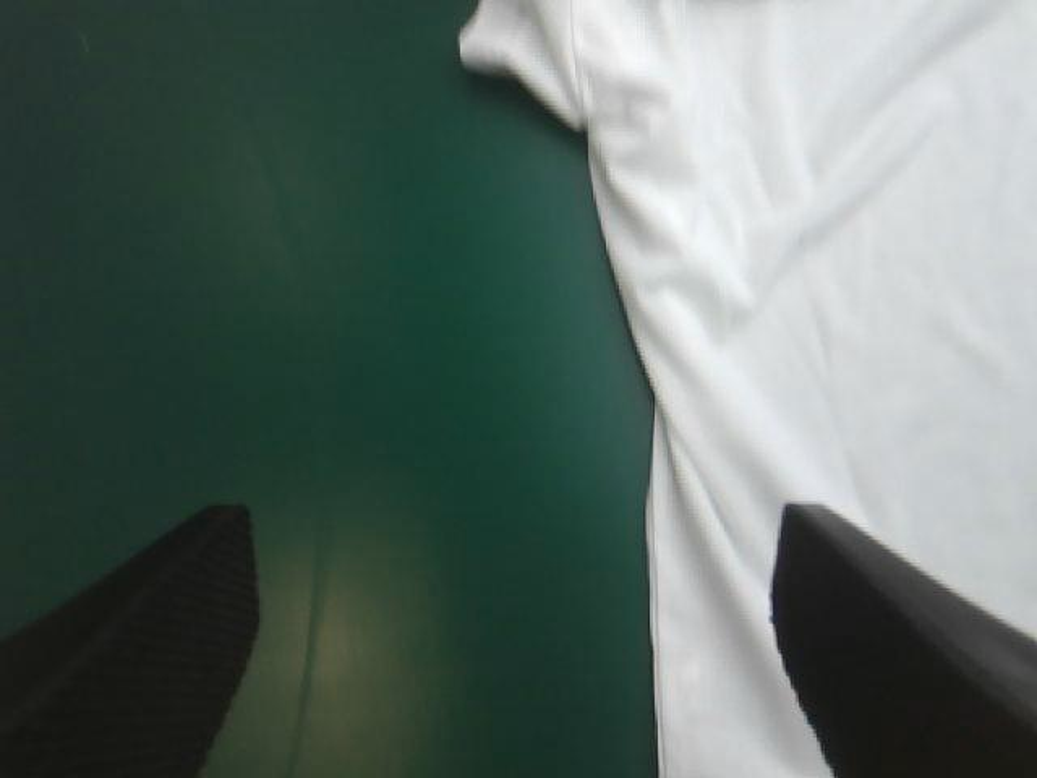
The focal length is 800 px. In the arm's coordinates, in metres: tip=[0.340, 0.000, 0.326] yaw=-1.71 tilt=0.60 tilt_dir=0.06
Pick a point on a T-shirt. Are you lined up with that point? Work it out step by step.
T-shirt: at (815, 169)
Where the gripper would land if it went straight down: (595, 535)
Offset right in the picture ≈ 0.110 m
Offset up in the picture ≈ 0.163 m
Picture right, in the arm's axes = (cos(yaw), sin(yaw)) = (cos(-1.71), sin(-1.71)) = (-0.139, -0.990)
Picture up, in the arm's axes = (-sin(yaw), cos(yaw)) = (0.990, -0.139)
Move = offset right × picture right + offset up × picture up = 0.110 × (-0.139, -0.990) + 0.163 × (0.990, -0.139) = (0.146, -0.132) m
Target = tip + move = (0.340, 0.000) + (0.146, -0.132) = (0.486, -0.132) m
Length of the move = √(0.146² + (-0.132)²) = 0.197 m
Lined up (within 0.02 m)? 0.197 ≥ 0.02, so no
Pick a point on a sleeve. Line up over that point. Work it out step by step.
Sleeve: at (524, 39)
Where the gripper would land if it went straight down: (595, 535)
Offset right in the picture ≈ -0.023 m
Offset up in the picture ≈ 0.252 m
Picture right, in the arm's axes = (cos(yaw), sin(yaw)) = (cos(-1.71), sin(-1.71)) = (-0.139, -0.990)
Picture up, in the arm's axes = (-sin(yaw), cos(yaw)) = (0.990, -0.139)
Move = offset right × picture right + offset up × picture up = -0.023 × (-0.139, -0.990) + 0.252 × (0.990, -0.139) = (0.253, -0.012) m
Target = tip + move = (0.340, 0.000) + (0.253, -0.012) = (0.593, -0.012) m
Length of the move = √(0.253² + (-0.012)²) = 0.253 m
Already lined up (within 0.02 m)? 0.253 ≥ 0.02, so no
